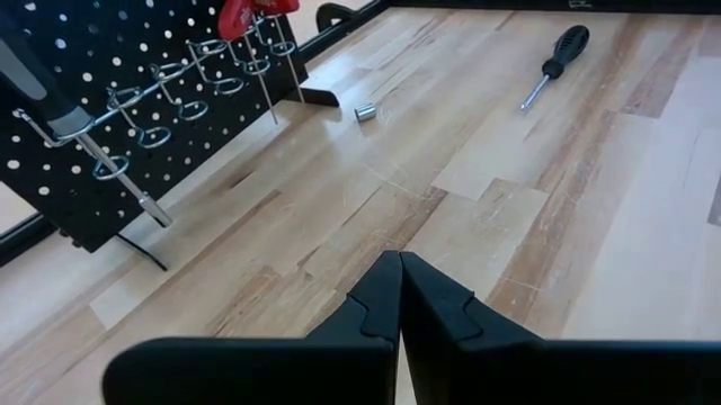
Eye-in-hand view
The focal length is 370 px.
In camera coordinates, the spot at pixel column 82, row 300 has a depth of 30.6cm.
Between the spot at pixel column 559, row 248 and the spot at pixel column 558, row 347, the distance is 23.8cm.
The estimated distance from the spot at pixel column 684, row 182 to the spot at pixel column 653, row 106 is 10.3cm.
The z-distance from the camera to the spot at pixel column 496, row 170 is 31.0cm.
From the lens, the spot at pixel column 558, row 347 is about 3.5cm away.
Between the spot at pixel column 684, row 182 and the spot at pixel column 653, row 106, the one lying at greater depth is the spot at pixel column 653, row 106.
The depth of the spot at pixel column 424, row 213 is 29.4cm.
